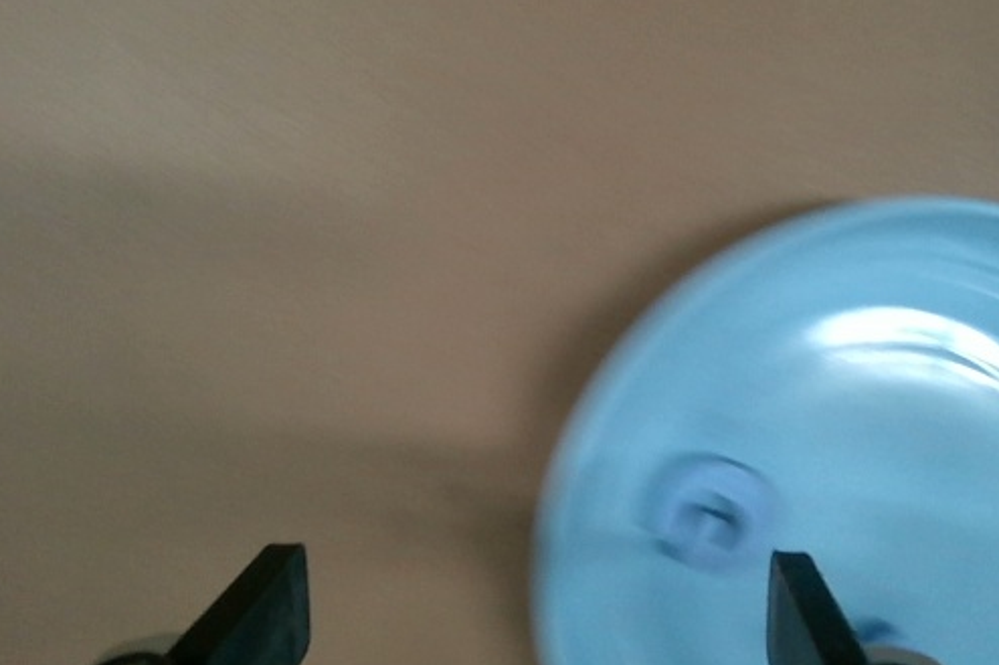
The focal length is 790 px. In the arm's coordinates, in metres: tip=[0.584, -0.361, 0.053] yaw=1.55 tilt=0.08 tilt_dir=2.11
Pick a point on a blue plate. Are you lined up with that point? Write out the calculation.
Blue plate: pixel (935, 395)
Spot straight below the gripper: (538, 528)
Offset right in the picture ≈ 0.113 m
Offset up in the picture ≈ 0.028 m
Picture right, in the arm's axes = (cos(yaw), sin(yaw)) = (cos(1.55), sin(1.55)) = (0.021, 1.000)
Picture up, in the arm's axes = (-sin(yaw), cos(yaw)) = (-1.000, 0.021)
Move = offset right × picture right + offset up × picture up = 0.113 × (0.021, 1.000) + 0.028 × (-1.000, 0.021) = (-0.026, 0.114) m
New position = tip + move = (0.584, -0.361) + (-0.026, 0.114) = (0.558, -0.247) m
Length of the move = √((-0.026)² + 0.114²) = 0.117 m
Lined up (within 0.02 m)? 0.117 ≥ 0.02, so no
